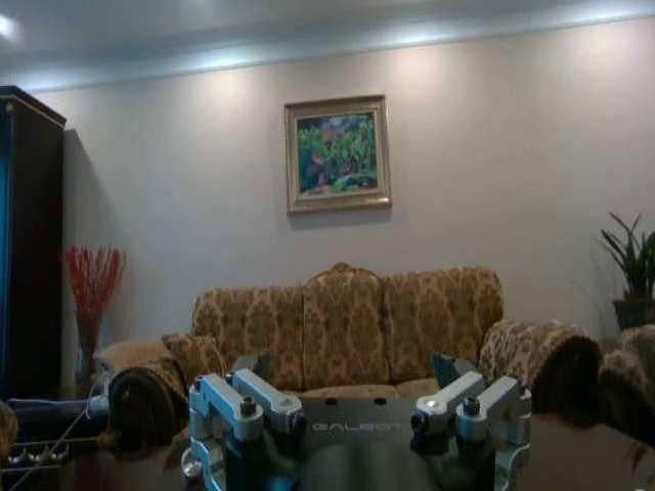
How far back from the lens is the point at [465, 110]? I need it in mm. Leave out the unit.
2533
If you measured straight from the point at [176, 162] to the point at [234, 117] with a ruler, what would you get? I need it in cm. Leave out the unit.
53.0
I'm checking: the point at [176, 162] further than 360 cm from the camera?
nope
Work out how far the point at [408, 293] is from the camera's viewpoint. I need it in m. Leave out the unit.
2.120
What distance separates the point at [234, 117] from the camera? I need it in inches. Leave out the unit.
102.8
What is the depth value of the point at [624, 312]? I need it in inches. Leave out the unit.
84.6
